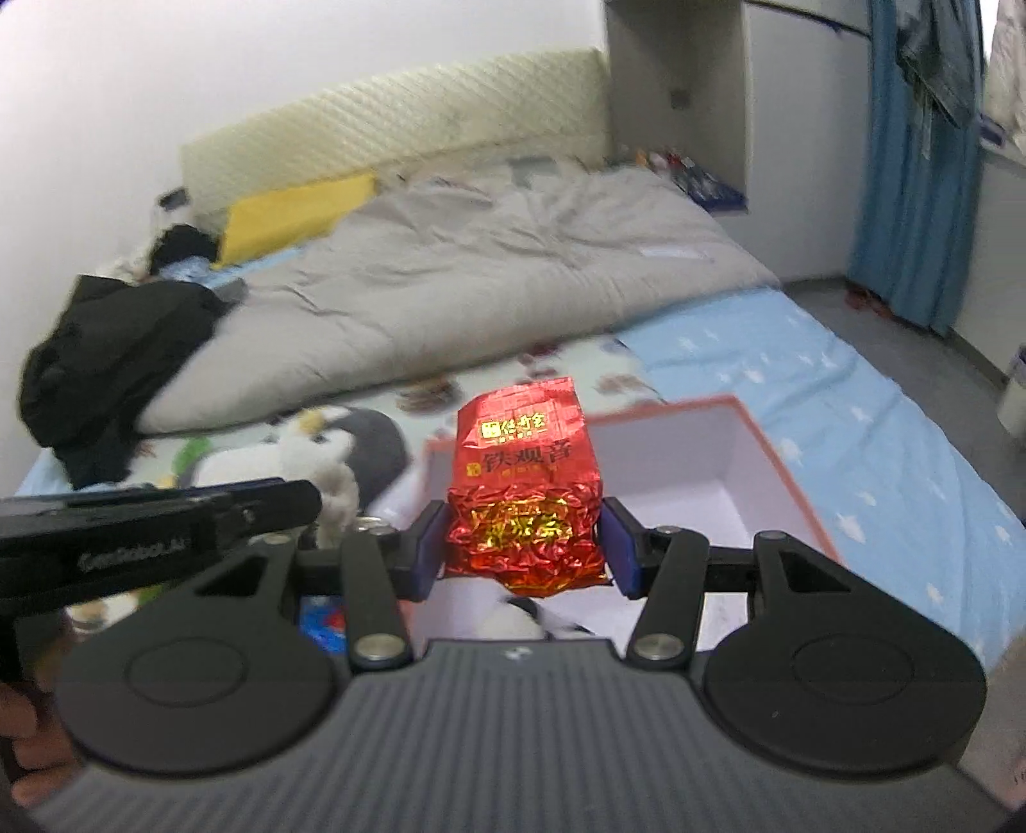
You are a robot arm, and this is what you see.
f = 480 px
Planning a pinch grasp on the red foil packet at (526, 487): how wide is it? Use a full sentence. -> The estimated width of the red foil packet at (526, 487) is 49mm.
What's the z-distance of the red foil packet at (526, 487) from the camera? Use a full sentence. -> The red foil packet at (526, 487) appears at a camera distance of 147mm.
